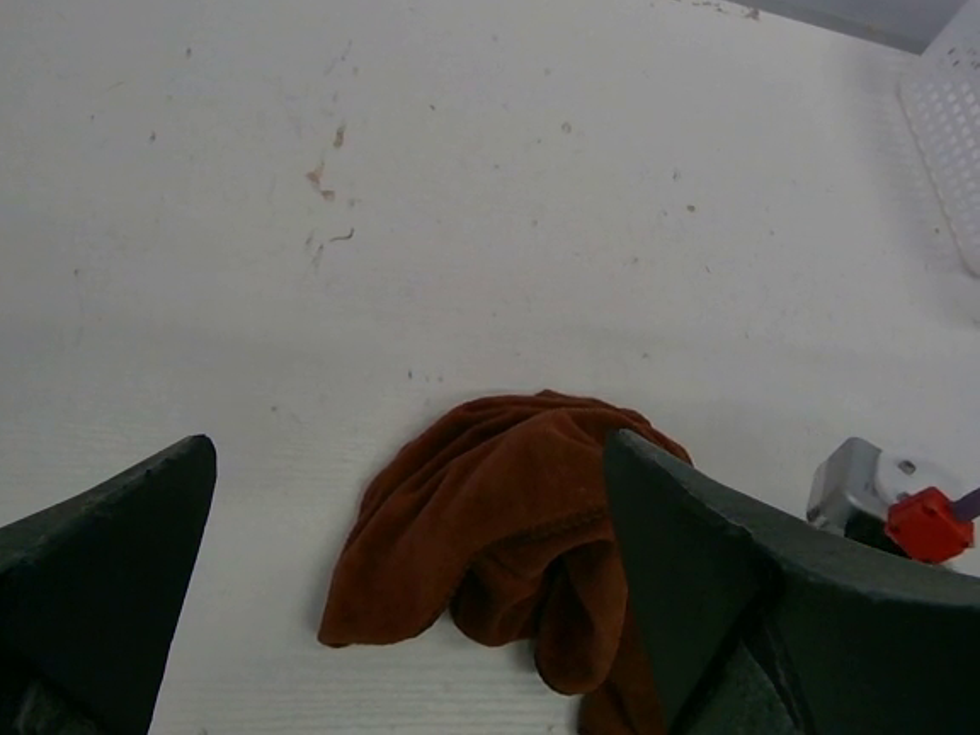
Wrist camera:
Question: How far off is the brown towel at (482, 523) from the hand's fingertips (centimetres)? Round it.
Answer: Approximately 16cm.

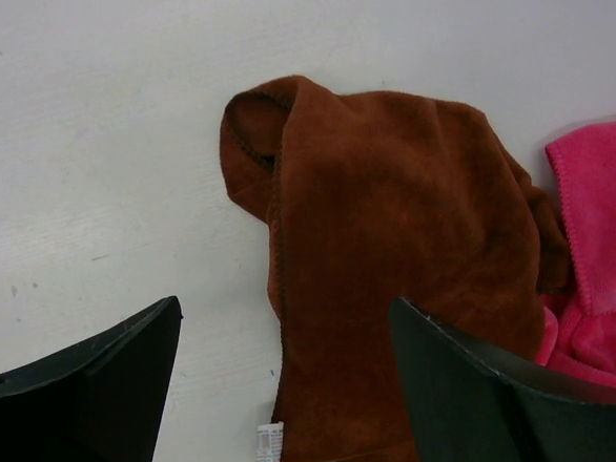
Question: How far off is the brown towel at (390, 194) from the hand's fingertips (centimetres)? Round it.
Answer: Approximately 11cm.

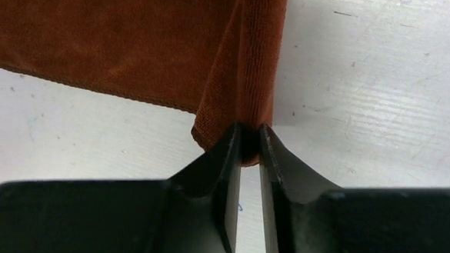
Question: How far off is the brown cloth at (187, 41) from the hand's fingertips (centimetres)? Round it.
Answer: Approximately 7cm.

